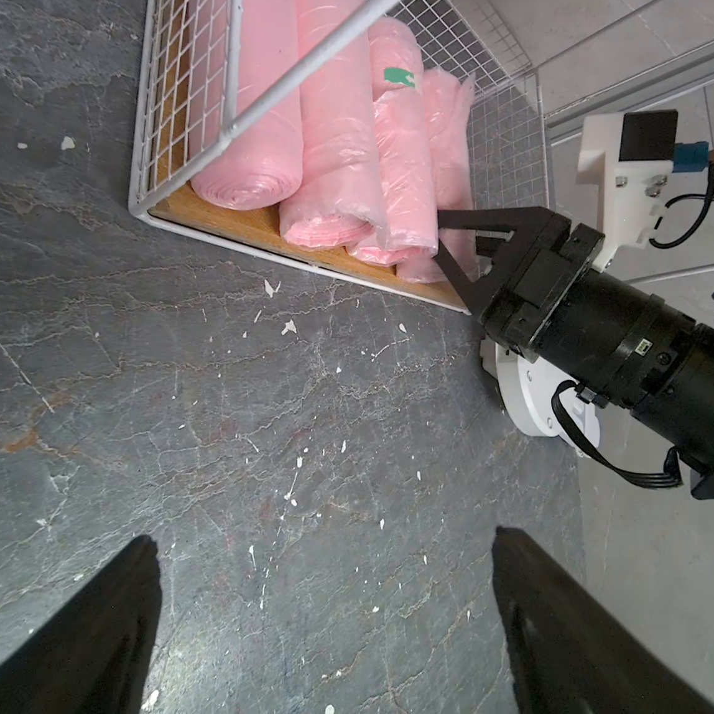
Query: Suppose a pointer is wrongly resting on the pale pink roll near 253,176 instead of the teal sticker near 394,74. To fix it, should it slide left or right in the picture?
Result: right
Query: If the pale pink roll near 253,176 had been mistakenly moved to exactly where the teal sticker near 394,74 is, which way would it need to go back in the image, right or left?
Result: left
